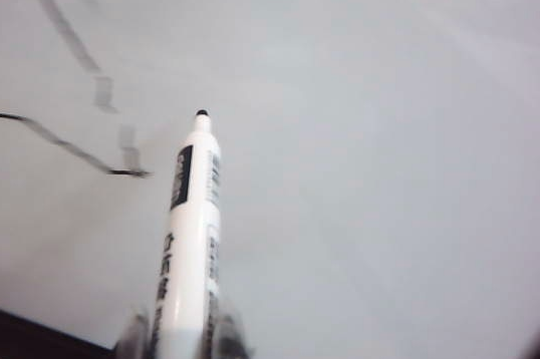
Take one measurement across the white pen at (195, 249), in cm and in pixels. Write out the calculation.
Actual span ≈ 1.4 cm
Edge pixels: (163, 247), (217, 252)
Span in the image = √((217 − 163)² + (252 − 247)²) = 54 px
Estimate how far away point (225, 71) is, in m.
0.23
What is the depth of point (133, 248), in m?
0.29
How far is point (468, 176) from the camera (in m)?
0.22
